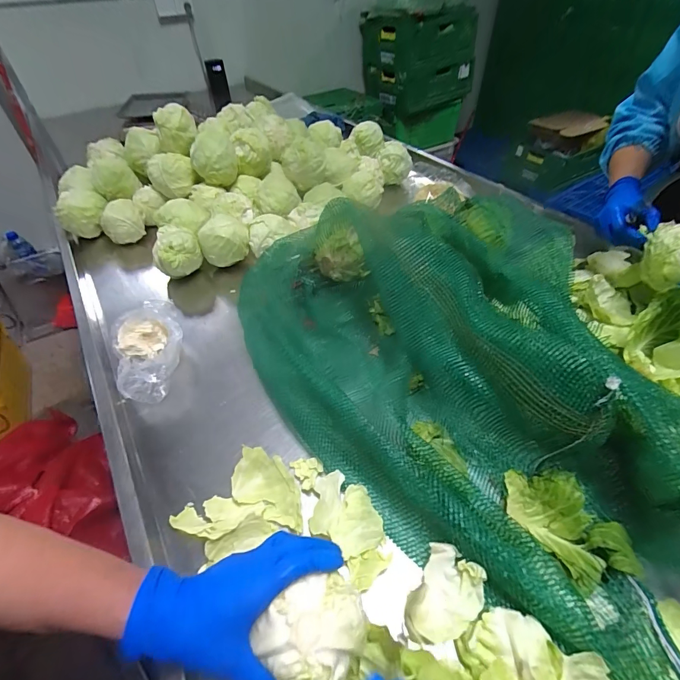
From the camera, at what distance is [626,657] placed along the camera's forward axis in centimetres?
36.9

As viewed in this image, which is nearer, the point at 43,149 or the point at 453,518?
the point at 453,518

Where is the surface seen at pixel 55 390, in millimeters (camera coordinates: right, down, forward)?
(-1247, 220, 1642)

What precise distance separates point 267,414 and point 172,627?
327 mm

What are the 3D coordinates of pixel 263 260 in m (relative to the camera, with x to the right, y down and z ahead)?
(-0.175, -0.183, 0.861)

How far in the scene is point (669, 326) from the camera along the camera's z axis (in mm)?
633

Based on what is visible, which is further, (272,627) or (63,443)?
(63,443)

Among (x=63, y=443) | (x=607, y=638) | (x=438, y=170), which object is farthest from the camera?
(x=63, y=443)

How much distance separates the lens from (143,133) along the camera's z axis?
930 mm

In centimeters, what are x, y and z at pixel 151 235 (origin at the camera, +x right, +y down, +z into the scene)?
(-51.4, -28.3, 102.0)

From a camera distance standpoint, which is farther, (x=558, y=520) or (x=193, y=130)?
(x=193, y=130)

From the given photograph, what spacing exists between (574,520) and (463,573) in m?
0.156

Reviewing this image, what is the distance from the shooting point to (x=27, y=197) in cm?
142.5

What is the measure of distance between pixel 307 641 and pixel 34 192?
1.783 m

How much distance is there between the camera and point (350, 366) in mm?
652

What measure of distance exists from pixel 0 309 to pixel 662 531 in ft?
7.299

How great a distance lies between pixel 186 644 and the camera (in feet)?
0.975

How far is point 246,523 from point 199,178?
844 millimetres

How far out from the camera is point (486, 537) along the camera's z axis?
0.399 meters

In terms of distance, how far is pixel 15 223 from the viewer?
1465 millimetres

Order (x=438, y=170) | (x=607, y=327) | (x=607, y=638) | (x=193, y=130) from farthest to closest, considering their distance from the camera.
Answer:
(x=438, y=170)
(x=193, y=130)
(x=607, y=327)
(x=607, y=638)

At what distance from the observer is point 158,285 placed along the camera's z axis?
0.940m

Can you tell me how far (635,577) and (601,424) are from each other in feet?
0.522
